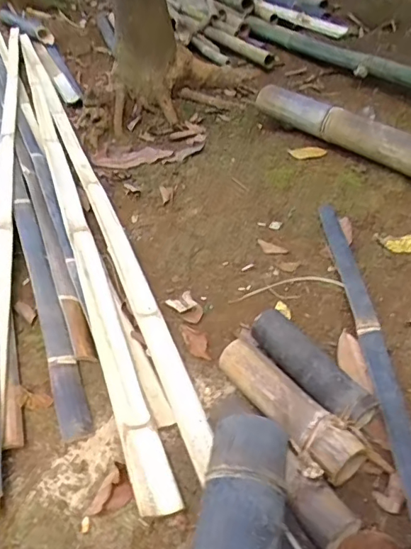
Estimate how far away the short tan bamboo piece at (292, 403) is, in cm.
71.1
